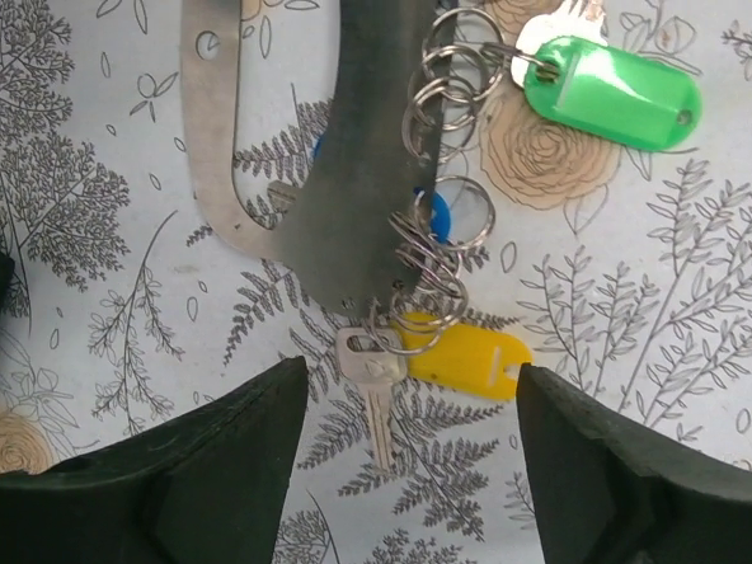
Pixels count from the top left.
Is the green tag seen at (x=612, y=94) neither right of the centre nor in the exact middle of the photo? no
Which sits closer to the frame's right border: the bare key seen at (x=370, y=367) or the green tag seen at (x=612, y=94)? the green tag
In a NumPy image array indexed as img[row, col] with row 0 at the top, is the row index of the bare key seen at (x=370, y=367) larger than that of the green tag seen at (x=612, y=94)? yes
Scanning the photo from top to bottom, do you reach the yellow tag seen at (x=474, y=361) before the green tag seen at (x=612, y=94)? no
